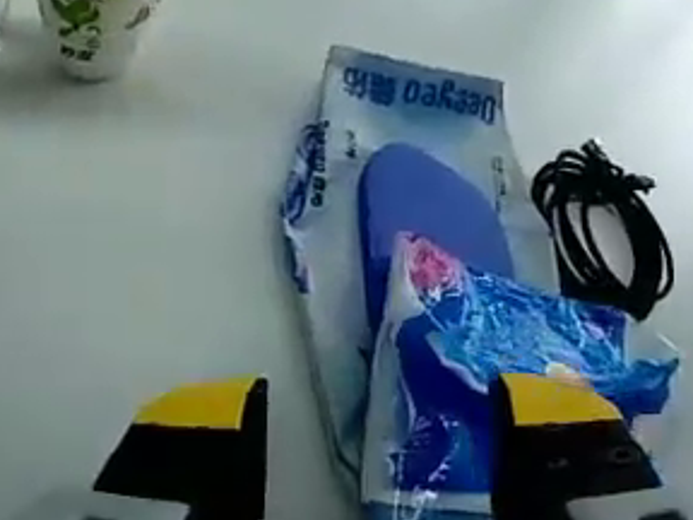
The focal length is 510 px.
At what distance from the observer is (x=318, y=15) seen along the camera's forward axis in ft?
0.929

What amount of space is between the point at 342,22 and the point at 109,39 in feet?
0.511

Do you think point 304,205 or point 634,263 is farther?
point 634,263

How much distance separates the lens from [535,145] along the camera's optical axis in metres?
0.299

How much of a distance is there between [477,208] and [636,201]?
0.435 ft

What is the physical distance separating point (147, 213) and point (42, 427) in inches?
3.65

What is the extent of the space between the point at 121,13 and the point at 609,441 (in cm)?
21.0

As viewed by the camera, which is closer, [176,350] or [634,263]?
[176,350]

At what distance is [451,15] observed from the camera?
1.118ft

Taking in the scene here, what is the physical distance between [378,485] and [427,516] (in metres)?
0.019

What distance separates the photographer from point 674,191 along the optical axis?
1.126 ft

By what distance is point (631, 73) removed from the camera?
0.423 meters

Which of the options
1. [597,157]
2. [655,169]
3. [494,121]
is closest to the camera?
[494,121]

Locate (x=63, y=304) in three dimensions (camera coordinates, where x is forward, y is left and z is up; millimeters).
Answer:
(161, 100, -20)

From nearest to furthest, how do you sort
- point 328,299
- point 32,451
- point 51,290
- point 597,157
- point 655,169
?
point 32,451, point 51,290, point 328,299, point 597,157, point 655,169

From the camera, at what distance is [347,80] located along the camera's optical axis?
0.239 meters

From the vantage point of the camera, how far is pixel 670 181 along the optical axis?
1.142 feet

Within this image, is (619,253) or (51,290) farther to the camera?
(619,253)

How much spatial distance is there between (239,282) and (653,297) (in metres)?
0.223

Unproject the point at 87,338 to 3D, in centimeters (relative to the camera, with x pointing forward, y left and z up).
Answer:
(16.0, 8.9, -3.1)

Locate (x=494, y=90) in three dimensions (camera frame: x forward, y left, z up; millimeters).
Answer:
(260, -82, 92)

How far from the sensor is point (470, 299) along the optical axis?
187 mm

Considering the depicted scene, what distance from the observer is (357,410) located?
0.170 meters
